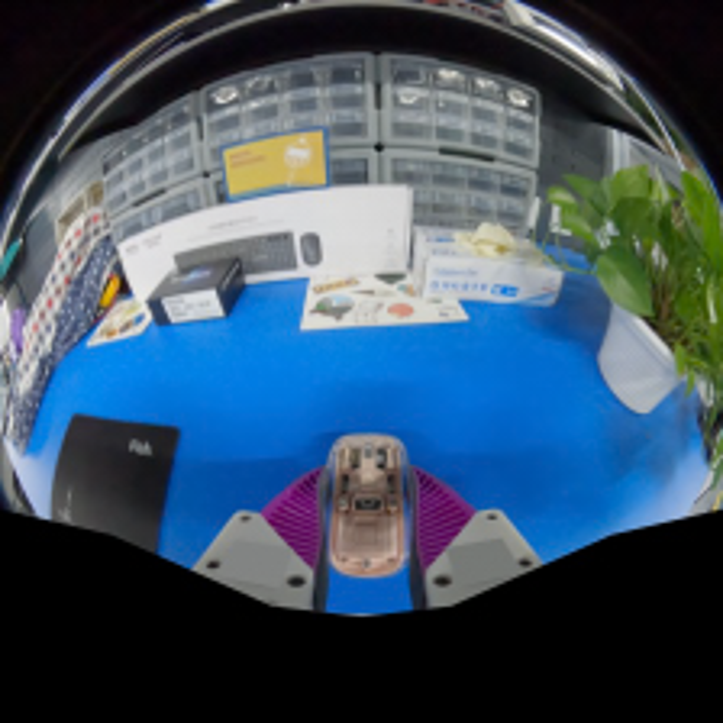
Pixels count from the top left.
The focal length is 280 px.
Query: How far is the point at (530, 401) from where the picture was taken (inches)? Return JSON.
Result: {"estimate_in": 9.7}
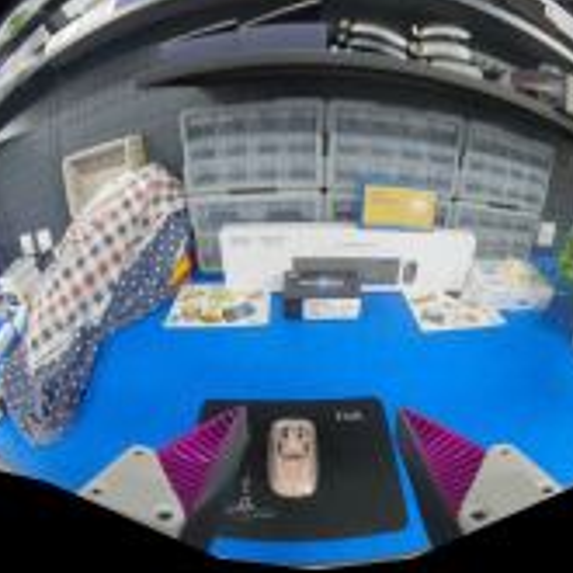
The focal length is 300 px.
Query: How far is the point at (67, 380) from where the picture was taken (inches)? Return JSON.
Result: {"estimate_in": 15.7}
